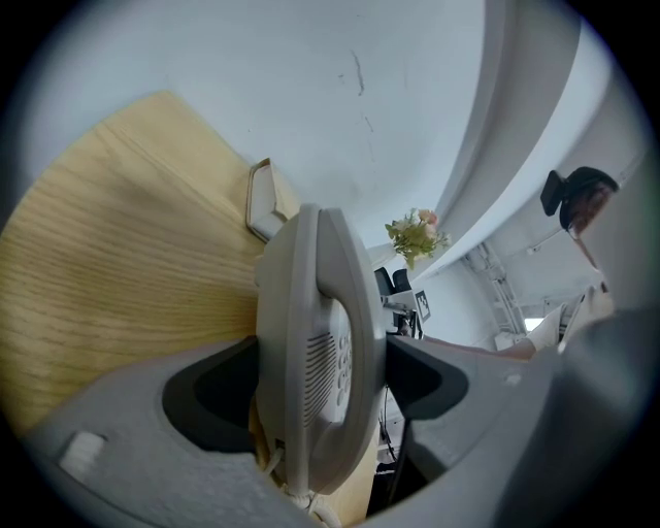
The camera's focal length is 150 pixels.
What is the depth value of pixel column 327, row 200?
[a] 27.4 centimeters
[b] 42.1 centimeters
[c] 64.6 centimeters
[b]

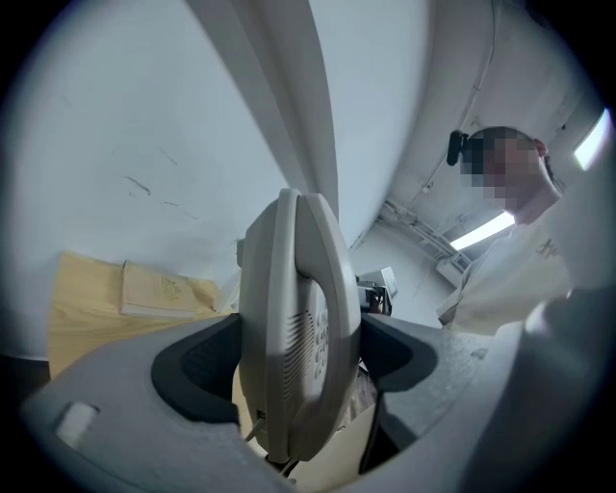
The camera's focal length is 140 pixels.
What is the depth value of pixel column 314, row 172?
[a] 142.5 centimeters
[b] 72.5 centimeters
[b]

